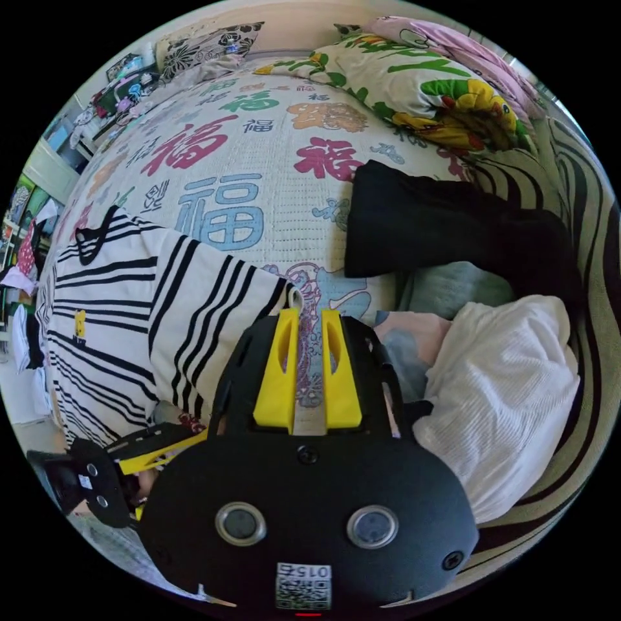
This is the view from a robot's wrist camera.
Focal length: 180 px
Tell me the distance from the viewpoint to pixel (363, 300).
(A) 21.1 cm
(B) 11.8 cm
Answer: A
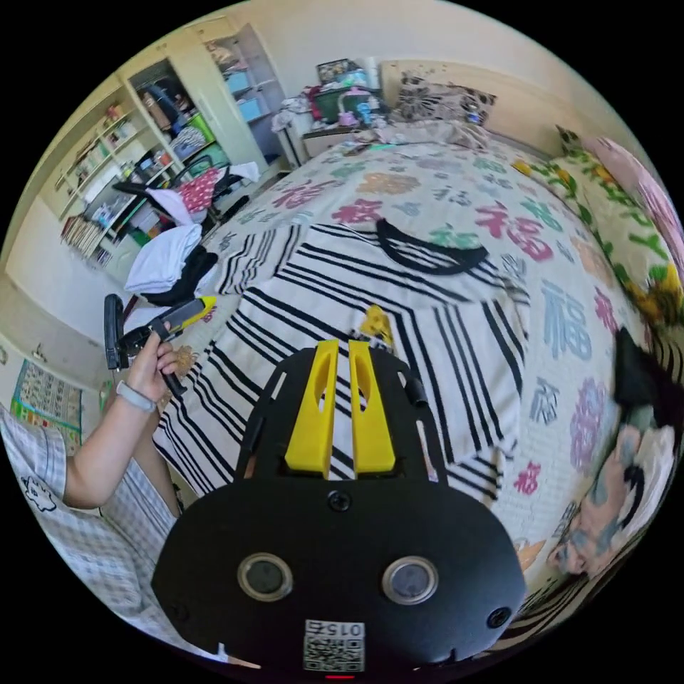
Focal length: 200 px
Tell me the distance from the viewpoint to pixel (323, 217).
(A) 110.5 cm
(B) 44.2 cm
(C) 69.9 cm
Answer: B
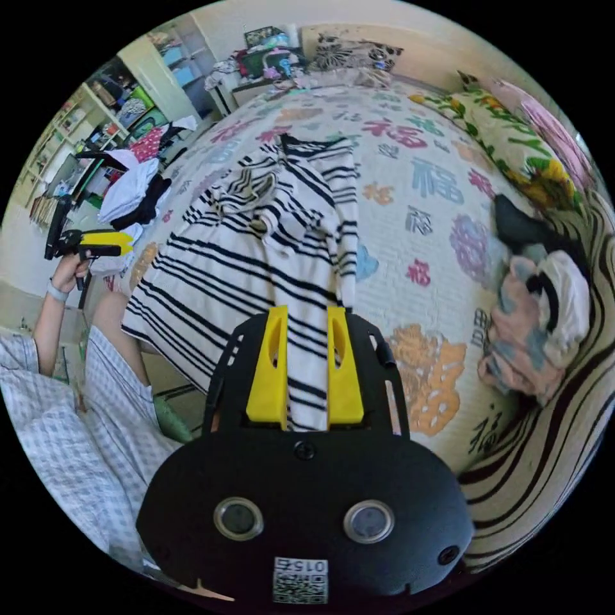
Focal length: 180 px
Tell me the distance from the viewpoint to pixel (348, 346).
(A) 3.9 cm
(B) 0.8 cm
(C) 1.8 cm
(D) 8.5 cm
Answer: D
